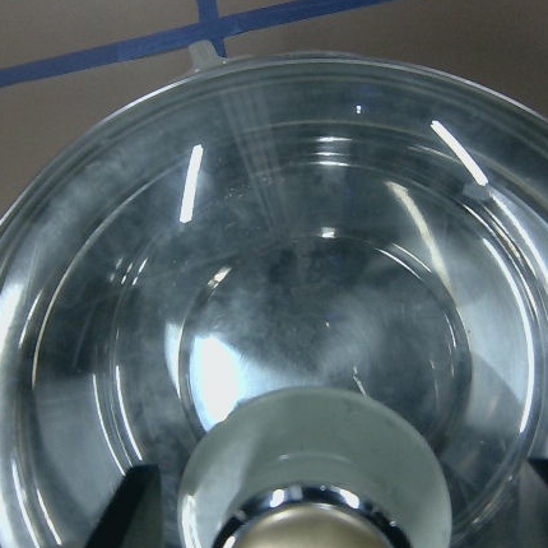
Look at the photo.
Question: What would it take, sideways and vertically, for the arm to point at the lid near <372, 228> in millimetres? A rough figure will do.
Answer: 23 millimetres to the right, then 62 millimetres up

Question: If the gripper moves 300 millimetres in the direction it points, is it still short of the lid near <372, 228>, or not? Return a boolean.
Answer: false

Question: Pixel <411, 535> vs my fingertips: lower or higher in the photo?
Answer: lower

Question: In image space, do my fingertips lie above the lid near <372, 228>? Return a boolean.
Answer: false

